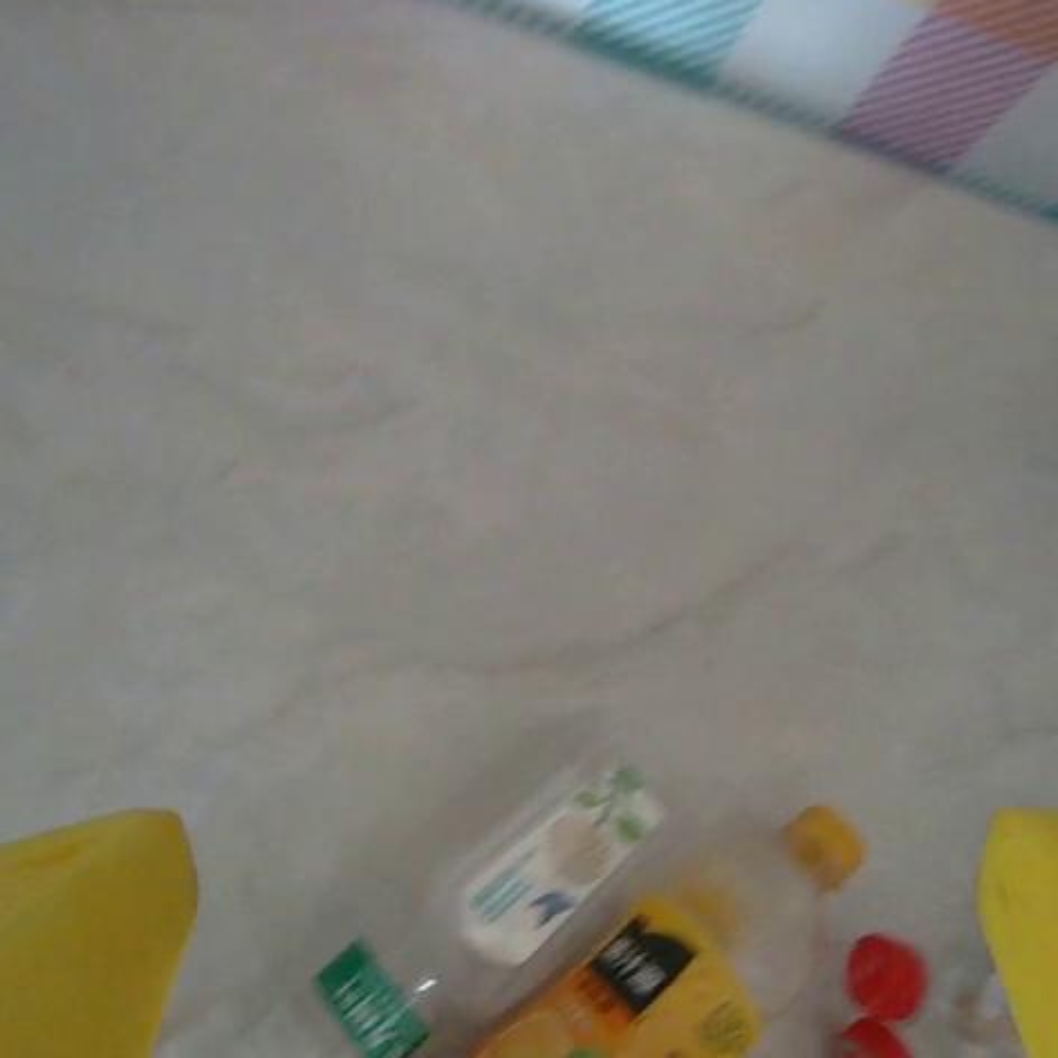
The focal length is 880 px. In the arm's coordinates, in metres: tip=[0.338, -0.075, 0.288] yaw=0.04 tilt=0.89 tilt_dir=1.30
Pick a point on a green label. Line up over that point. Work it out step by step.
Green label: pixel (364, 1000)
Going straight down, the gripper lands at: (332, 870)
Gap right in the image ≈ 0.008 m
Gap up in the image ≈ -0.038 m
Image right, in the arm's axes = (cos(yaw), sin(yaw)) = (cos(0.04), sin(0.04)) = (0.999, 0.040)
Image up, in the arm's axes = (-sin(yaw), cos(yaw)) = (-0.040, 0.999)
Move = gap right × image right + gap up × image up = 0.008 × (0.999, 0.040) + (-0.038) × (-0.040, 0.999) = (0.010, -0.038) m
New position = tip + move = (0.338, -0.075) + (0.010, -0.038) = (0.348, -0.113) m
Length of the move = √(0.010² + (-0.038)²) = 0.039 m
Lined up before moving (within 0.02 m)? 0.039 ≥ 0.02, so no
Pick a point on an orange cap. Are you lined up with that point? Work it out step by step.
Orange cap: pixel (823, 843)
Going straight down, the gripper lands at: (332, 870)
Gap right in the image ≈ 0.182 m
Gap up in the image ≈ 0.009 m
Image right, in the arm's axes = (cos(yaw), sin(yaw)) = (cos(0.04), sin(0.04)) = (0.999, 0.040)
Image up, in the arm's axes = (-sin(yaw), cos(yaw)) = (-0.040, 0.999)
Move = gap right × image right + gap up × image up = 0.182 × (0.999, 0.040) + 0.009 × (-0.040, 0.999) = (0.181, 0.016) m
New position = tip + move = (0.338, -0.075) + (0.181, 0.016) = (0.519, -0.059) m
Length of the move = √(0.181² + 0.016²) = 0.182 m
Lined up (within 0.02 m)? 0.182 ≥ 0.02, so no
